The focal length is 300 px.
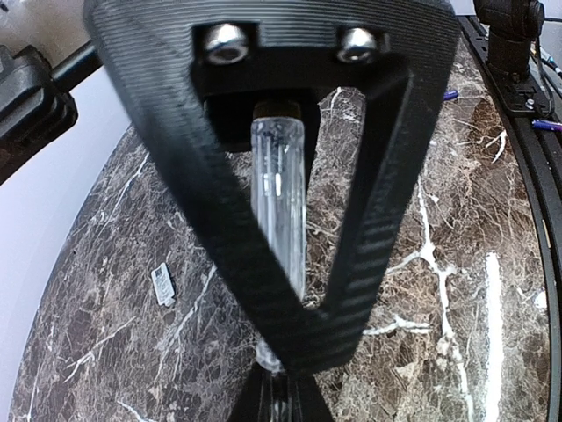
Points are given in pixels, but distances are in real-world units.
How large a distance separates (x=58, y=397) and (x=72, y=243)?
0.899 ft

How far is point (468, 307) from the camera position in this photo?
20.2 centimetres

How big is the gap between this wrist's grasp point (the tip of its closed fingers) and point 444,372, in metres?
0.17

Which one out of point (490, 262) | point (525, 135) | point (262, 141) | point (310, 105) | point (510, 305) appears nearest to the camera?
point (262, 141)

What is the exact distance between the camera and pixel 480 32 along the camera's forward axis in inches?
14.76

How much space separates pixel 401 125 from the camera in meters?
0.05

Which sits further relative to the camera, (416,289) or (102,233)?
(102,233)

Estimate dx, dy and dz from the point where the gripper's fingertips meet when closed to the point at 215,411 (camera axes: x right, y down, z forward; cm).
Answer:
(-5.5, 12.7, 13.8)

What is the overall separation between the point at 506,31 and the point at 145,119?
1.352 ft

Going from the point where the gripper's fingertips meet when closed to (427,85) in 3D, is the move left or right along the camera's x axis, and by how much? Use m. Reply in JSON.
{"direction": "right", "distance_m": 0.025}

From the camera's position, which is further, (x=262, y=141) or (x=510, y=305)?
(x=510, y=305)

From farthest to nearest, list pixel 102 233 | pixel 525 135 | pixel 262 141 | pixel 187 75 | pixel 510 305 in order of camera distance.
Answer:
1. pixel 102 233
2. pixel 525 135
3. pixel 510 305
4. pixel 262 141
5. pixel 187 75

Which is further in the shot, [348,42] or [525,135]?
[525,135]

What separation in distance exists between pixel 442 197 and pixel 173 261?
0.31 meters

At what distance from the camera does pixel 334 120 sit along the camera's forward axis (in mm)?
378

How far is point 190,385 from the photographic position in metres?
0.25

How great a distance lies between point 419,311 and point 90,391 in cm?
38.3

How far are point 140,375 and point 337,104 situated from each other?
42.3 cm

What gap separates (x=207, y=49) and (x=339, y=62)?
0.02m

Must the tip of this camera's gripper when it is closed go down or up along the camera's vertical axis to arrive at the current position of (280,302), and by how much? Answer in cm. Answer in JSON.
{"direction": "up", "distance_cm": 3.8}

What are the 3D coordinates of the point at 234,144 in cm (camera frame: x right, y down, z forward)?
(-1.5, -2.5, 11.2)

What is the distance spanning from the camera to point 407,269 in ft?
0.80

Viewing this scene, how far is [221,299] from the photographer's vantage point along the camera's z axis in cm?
29.5

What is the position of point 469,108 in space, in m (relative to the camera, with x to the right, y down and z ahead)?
(0.244, -0.129, 0.306)

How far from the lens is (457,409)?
16.3 centimetres

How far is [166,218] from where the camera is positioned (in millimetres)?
395

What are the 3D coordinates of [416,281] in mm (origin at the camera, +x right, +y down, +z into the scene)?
(122, 59, 233)
